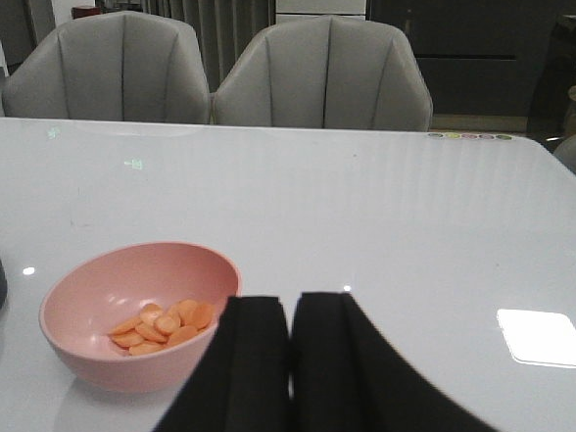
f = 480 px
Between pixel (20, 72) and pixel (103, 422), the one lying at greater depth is pixel (20, 72).
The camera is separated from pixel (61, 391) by 335 mm.
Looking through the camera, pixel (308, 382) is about 88 mm away.
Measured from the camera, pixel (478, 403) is 332 mm away.
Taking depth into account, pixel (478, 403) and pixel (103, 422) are 246 mm apart.
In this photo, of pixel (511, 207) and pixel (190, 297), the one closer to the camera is pixel (190, 297).
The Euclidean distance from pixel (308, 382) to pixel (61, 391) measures 307 mm.
